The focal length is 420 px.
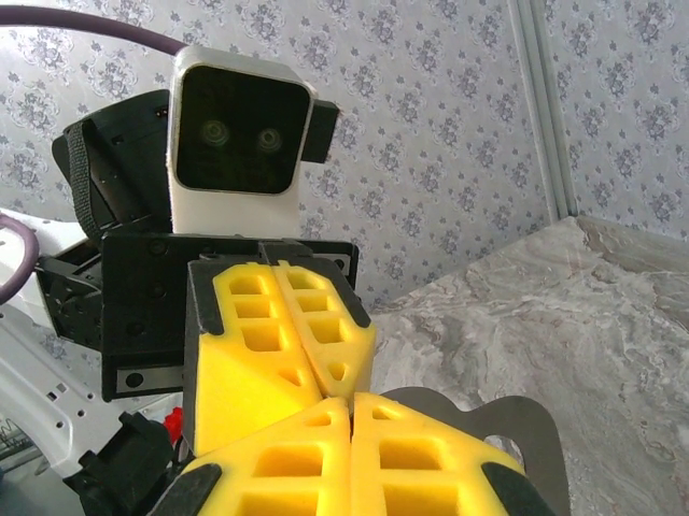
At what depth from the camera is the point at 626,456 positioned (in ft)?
1.189

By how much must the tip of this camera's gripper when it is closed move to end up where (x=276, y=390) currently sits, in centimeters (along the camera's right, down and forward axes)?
(-1.7, -0.5, 0.2)

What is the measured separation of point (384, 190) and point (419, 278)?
188 millimetres

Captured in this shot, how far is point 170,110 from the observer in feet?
0.443

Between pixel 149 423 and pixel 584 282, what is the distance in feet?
1.911

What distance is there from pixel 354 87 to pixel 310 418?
0.675 m

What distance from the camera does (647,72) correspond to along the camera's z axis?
566 mm

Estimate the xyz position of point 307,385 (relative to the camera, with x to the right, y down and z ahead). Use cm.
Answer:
(-0.9, 3.0, 9.8)

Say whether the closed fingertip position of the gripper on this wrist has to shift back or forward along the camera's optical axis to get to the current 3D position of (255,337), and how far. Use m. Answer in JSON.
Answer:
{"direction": "forward", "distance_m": 0.019}

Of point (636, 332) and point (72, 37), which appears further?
point (72, 37)

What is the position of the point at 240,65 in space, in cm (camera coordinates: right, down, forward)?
(-3.3, -6.1, 13.2)

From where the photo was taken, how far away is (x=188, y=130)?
0.443 ft

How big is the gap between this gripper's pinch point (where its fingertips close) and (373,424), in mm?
18

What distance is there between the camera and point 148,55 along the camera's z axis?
595mm

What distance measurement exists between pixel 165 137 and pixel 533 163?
751 millimetres

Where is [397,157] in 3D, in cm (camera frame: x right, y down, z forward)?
(9.0, -17.6, 73.1)

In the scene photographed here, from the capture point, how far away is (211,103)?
132 millimetres

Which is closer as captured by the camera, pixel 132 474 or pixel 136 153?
pixel 136 153

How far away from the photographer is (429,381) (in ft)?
1.755

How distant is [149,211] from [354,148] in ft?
1.768

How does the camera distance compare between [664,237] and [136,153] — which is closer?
[136,153]

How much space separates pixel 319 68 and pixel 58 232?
48.8 centimetres

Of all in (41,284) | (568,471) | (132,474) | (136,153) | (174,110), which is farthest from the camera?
(132,474)

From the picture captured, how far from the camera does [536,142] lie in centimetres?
78.5

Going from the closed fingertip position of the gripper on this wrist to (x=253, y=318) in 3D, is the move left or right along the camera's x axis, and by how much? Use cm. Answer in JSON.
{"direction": "left", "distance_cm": 2.6}

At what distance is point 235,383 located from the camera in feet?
0.327

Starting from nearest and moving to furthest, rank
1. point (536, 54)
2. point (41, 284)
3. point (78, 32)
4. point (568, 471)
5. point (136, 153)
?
point (136, 153)
point (41, 284)
point (568, 471)
point (78, 32)
point (536, 54)
